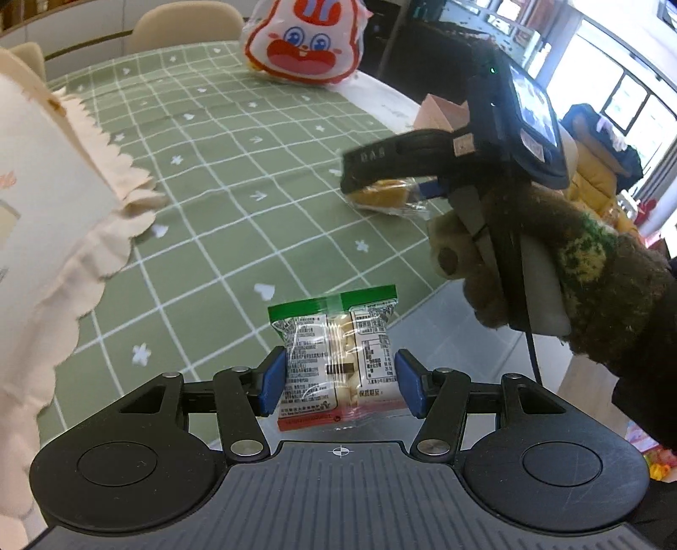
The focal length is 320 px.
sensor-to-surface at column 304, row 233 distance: 27.2cm.
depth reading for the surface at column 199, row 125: 33.9cm.
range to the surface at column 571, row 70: 253.4cm.
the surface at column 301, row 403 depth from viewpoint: 12.7cm.
